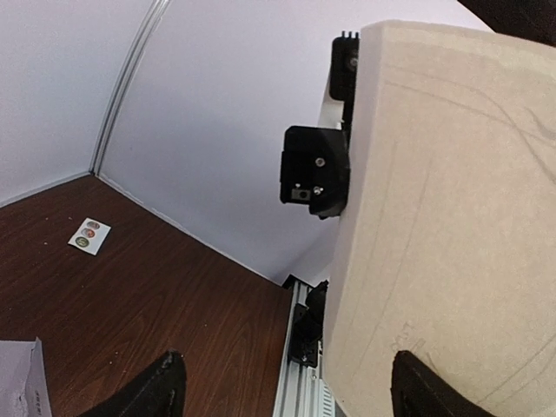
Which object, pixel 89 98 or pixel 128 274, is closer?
pixel 128 274

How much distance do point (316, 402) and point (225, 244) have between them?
0.50 metres

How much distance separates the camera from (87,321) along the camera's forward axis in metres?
0.39

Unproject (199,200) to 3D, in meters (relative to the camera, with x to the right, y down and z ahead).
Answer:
(-0.242, -0.049, 0.799)

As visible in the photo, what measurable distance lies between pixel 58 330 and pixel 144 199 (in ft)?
1.76

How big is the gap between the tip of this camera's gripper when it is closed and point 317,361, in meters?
0.56

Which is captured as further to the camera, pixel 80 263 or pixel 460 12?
pixel 460 12

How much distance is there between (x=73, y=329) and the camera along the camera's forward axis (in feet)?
1.18

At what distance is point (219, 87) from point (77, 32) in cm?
38.9

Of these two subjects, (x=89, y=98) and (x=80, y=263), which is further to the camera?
(x=89, y=98)

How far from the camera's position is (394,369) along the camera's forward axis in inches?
3.51

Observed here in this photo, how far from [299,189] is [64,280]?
472mm

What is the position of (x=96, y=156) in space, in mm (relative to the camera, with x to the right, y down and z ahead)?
(-587, -189, 770)

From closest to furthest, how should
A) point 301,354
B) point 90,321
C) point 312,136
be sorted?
point 312,136
point 90,321
point 301,354

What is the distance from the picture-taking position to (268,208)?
786 millimetres

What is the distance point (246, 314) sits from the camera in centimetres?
62.5

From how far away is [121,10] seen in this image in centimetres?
52.4

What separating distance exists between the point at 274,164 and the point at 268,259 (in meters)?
0.27

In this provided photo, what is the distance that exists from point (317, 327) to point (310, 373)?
0.10 m

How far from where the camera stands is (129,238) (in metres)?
0.62

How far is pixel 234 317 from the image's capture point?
59.4 centimetres

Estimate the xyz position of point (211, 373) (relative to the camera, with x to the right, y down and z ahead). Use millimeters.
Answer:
(-127, 268, 445)

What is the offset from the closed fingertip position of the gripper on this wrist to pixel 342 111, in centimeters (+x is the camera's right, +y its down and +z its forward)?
(4.5, -13.7, 12.7)

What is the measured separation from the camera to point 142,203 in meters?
0.82

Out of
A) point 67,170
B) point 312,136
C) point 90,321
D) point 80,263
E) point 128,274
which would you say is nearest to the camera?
point 312,136

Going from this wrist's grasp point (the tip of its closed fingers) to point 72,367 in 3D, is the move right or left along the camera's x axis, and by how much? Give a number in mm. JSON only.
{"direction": "left", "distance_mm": 309}

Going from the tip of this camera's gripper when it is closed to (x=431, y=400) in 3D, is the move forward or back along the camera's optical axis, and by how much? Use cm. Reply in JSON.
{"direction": "back", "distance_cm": 3.2}
